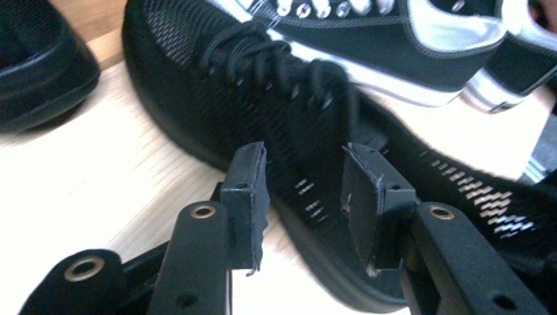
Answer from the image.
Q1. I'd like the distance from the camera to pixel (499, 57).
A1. Around 27.7 centimetres

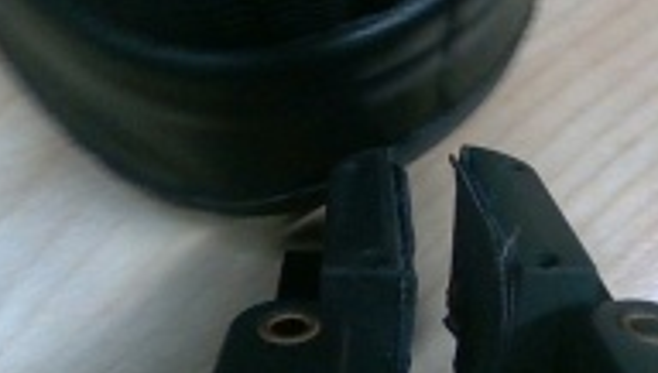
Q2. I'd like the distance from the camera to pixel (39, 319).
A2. Around 11.9 centimetres

